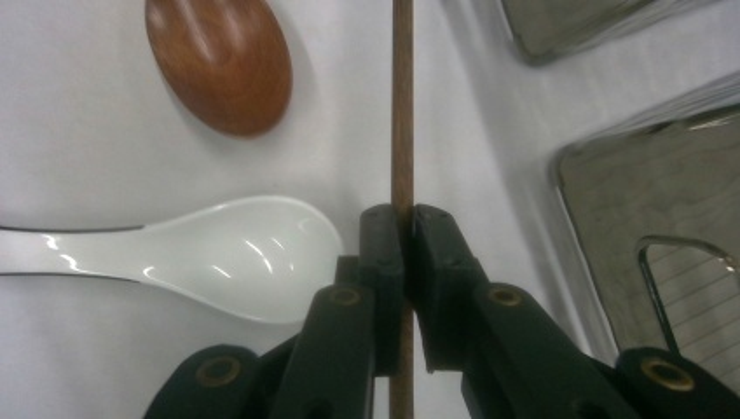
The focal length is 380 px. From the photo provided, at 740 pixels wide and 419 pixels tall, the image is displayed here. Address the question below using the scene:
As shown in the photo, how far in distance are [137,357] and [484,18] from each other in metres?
0.18

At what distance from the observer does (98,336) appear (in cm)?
13.4

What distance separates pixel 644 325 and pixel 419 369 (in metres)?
0.08

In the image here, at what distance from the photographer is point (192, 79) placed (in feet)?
0.39

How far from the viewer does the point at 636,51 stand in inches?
6.25

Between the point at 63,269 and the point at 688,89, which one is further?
the point at 688,89

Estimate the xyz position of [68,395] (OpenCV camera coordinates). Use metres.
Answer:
(-0.106, 0.066, 0.133)

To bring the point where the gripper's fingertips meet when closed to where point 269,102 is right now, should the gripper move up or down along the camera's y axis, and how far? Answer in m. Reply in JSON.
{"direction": "up", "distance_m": 0.041}

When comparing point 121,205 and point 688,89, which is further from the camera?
point 688,89

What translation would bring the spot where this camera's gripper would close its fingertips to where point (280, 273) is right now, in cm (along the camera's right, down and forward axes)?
(-3.9, 1.5, 1.5)

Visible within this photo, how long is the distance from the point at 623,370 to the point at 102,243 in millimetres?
139

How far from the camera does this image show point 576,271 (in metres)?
0.16

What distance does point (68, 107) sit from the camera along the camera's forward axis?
130 mm

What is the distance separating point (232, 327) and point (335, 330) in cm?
9.5

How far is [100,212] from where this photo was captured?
0.13m

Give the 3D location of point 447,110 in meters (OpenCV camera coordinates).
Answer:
(0.031, -0.039, 0.149)

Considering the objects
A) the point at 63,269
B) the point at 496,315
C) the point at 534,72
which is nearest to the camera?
the point at 496,315

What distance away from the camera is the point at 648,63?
6.30 inches

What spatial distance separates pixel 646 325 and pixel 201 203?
0.549 feet

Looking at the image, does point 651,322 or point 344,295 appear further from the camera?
point 651,322

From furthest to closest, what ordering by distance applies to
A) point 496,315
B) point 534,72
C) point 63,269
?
1. point 534,72
2. point 63,269
3. point 496,315

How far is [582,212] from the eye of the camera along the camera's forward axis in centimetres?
14.7

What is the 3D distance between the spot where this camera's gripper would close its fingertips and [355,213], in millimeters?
36

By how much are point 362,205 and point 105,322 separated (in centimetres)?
10.1

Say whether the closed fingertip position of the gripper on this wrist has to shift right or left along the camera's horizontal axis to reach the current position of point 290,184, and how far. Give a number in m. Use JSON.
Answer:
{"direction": "left", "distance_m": 0.038}

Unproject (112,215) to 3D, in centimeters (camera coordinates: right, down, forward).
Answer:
(-9.1, 0.2, 13.3)

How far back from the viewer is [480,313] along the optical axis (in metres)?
0.07
